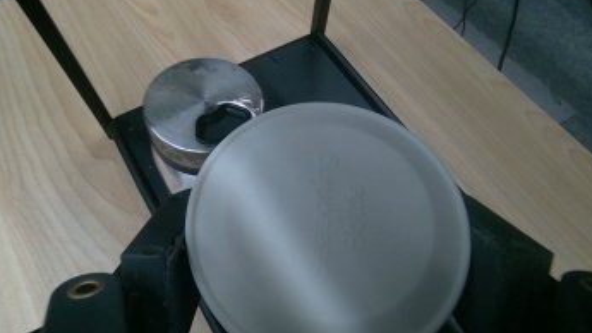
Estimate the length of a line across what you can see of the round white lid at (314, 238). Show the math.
Real span ≈ 5.5 cm
Edge pixels: (187, 238), (469, 238)
Span in pixels = 469 - 187 = 282 px
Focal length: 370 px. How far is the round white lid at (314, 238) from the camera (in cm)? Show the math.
Distance from the camera = focal length × real span / span in pixels = 370 × 5.5 / 282 = 7.2 cm
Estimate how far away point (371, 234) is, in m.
0.070
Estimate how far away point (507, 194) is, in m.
0.299
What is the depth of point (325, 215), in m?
0.071
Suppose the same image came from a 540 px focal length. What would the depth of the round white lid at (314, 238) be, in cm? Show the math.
Distance from the camera = focal length × real span / span in pixels = 540 × 5.5 / 282 = 10.5 cm
